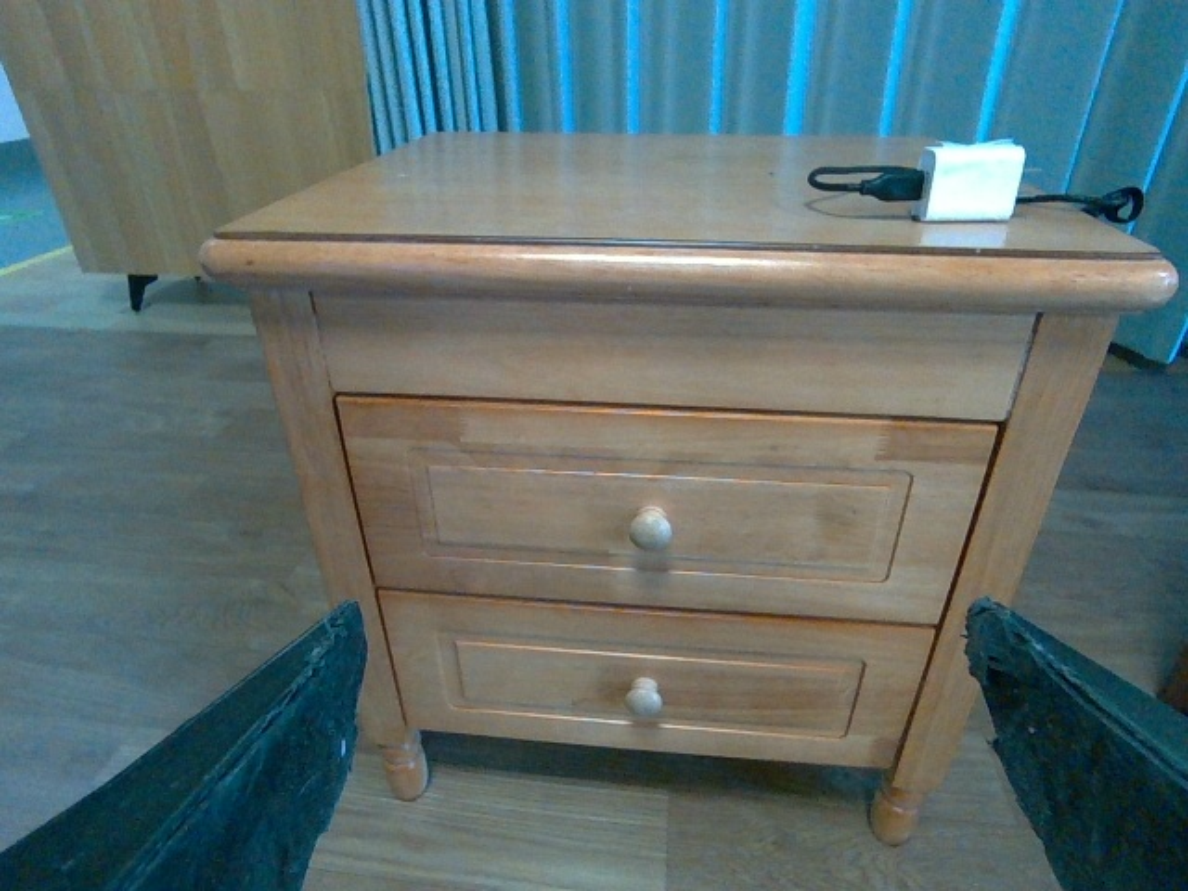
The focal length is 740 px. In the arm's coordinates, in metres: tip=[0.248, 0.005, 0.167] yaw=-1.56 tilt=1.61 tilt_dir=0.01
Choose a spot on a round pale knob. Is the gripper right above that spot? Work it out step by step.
Round pale knob: pixel (648, 528)
Where the gripper would land: below the image
Offset right in the image ≈ 0.018 m
Offset up in the image ≈ 0.283 m
Image right, in the arm's axes = (cos(yaw), sin(yaw)) = (cos(-1.56), sin(-1.56)) = (0.011, -1.000)
Image up, in the arm's axes = (-sin(yaw), cos(yaw)) = (1.000, 0.011)
Move = offset right * image right + offset up * image up = 0.018 * (0.011, -1.000) + 0.283 * (1.000, 0.011) = (0.283, -0.015) m
Goal = tip + move = (0.248, 0.005) + (0.283, -0.015) = (0.531, -0.010) m
Distance to move = sqrt(0.283^2 + (-0.015)^2) = 0.283 m
Lined up (within 0.02 m)? 0.283 >= 0.02, so no
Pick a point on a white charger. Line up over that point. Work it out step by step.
White charger: pixel (969, 180)
Where the gripper would land: below the image
Offset right in the image ≈ 0.185 m
Offset up in the image ≈ 0.322 m
Image right, in the arm's axes = (cos(yaw), sin(yaw)) = (cos(-1.56), sin(-1.56)) = (0.011, -1.000)
Image up, in the arm's axes = (-sin(yaw), cos(yaw)) = (1.000, 0.011)
Move = offset right * image right + offset up * image up = 0.185 * (0.011, -1.000) + 0.322 * (1.000, 0.011) = (0.324, -0.181) m
Goal = tip + move = (0.248, 0.005) + (0.324, -0.181) = (0.572, -0.176) m
Distance to move = sqrt(0.324^2 + (-0.181)^2) = 0.371 m
Lined up already (within 0.02 m)? 0.371 >= 0.02, so no
